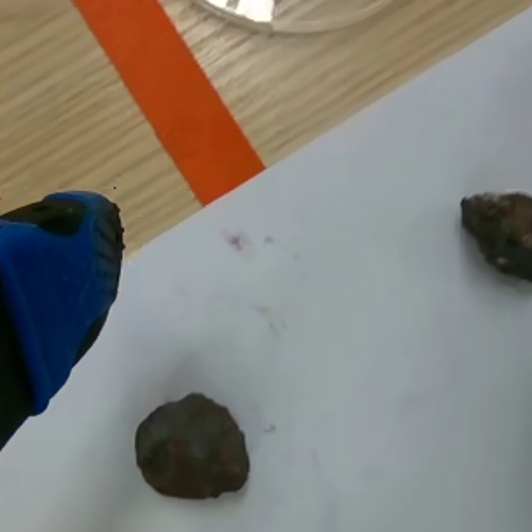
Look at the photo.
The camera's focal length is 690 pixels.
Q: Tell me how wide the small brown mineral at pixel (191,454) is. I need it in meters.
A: Looks like 0.025 meters.
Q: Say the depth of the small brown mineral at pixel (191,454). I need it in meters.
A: That's 0.158 meters.
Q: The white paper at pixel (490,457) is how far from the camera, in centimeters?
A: Maybe 18.6 centimeters.
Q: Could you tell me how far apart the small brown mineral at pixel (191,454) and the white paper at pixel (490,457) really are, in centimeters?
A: I'd say 8.1 centimeters.
